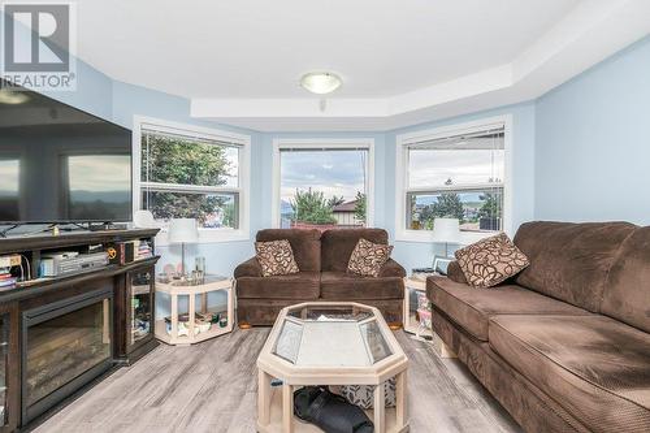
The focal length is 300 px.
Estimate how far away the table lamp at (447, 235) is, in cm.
292.6
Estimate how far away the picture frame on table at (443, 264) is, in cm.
309.8
